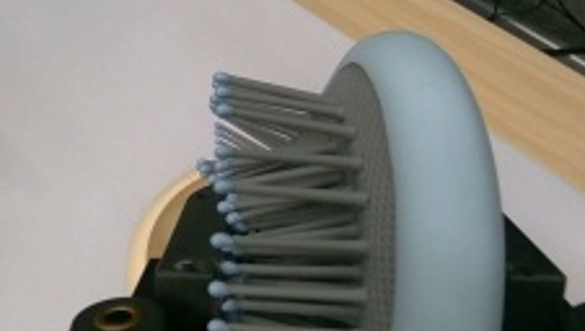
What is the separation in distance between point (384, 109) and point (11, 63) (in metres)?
0.425

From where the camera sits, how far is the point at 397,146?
7.1cm

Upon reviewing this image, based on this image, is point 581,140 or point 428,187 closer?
point 428,187

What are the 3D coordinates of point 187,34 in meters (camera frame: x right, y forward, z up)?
(-0.080, 0.429, 0.099)

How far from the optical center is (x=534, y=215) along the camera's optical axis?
1.095 ft

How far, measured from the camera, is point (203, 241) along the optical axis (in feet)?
0.277

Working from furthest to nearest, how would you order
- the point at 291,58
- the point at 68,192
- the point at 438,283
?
the point at 291,58 → the point at 68,192 → the point at 438,283

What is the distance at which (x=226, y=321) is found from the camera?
7.5 cm

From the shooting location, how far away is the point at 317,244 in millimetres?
75

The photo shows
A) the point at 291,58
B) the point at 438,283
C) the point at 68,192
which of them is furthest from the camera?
the point at 291,58

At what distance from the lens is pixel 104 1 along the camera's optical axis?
454mm

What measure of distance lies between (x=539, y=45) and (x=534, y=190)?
1.060 meters

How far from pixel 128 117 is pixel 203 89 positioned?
5.6 centimetres

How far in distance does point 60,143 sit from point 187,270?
34.2 cm

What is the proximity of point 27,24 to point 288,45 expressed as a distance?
21.3cm

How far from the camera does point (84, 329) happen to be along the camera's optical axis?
67mm

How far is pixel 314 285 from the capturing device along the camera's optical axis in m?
0.075

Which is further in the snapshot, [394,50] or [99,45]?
[99,45]

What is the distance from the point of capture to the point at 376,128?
0.077 meters

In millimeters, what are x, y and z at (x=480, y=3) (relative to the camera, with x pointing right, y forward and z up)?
(442, 1351, 381)

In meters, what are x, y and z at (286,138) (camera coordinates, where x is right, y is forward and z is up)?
(-0.001, 0.085, 0.004)

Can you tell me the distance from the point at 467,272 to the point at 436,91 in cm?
2.4

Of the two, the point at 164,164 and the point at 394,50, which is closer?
the point at 394,50
